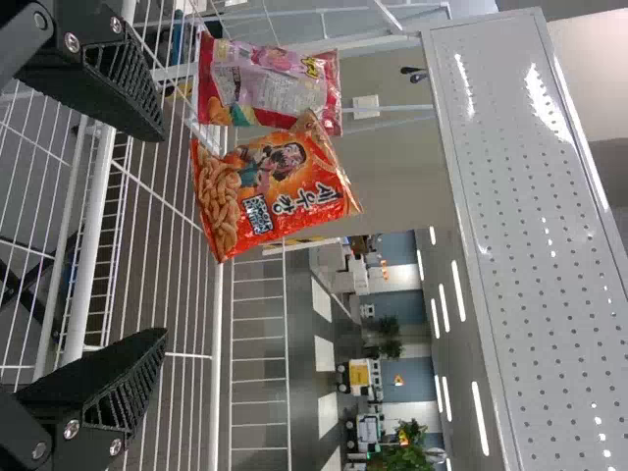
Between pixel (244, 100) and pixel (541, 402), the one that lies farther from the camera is pixel (244, 100).
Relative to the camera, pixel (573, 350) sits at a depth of 451 mm.
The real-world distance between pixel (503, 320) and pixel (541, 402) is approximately 98 mm.
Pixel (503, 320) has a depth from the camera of 474 mm.
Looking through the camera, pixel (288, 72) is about 570 mm away.
